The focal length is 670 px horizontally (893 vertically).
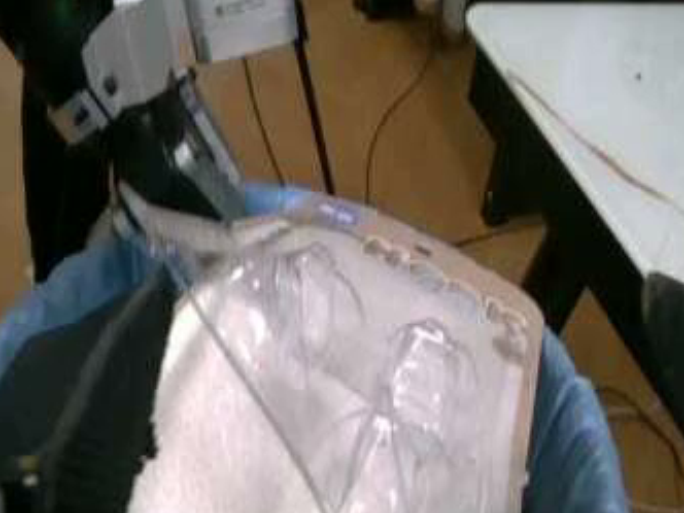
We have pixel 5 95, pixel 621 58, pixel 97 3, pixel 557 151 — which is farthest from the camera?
pixel 5 95

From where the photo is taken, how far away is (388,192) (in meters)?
1.669

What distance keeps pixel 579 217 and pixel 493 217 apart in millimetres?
1276

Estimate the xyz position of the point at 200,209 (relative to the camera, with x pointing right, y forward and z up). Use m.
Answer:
(-0.052, 0.249, 0.013)

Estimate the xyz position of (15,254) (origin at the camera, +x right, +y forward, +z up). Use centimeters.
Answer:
(-68.1, 138.6, 0.3)

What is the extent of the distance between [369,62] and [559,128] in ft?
5.565

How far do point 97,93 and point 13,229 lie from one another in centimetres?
134.3

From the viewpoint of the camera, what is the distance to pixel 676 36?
0.514 metres

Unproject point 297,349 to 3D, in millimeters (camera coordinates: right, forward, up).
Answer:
(-15, 227, -23)

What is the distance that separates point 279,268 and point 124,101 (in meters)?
0.070

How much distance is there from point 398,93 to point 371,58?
6.46 inches

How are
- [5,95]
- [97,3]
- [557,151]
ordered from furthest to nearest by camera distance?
[5,95] → [557,151] → [97,3]

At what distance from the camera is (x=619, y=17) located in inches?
20.61

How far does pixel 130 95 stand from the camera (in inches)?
9.29

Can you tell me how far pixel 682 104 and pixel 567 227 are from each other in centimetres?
12.2

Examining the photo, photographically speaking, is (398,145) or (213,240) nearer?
(213,240)

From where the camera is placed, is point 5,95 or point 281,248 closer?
point 281,248

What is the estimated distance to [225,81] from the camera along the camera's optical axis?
1.898 m

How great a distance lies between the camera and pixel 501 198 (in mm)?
1609

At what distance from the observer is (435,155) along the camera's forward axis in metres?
1.805

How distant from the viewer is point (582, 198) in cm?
37.9

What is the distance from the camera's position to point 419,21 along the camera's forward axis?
230.0 centimetres

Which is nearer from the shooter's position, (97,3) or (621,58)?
(97,3)
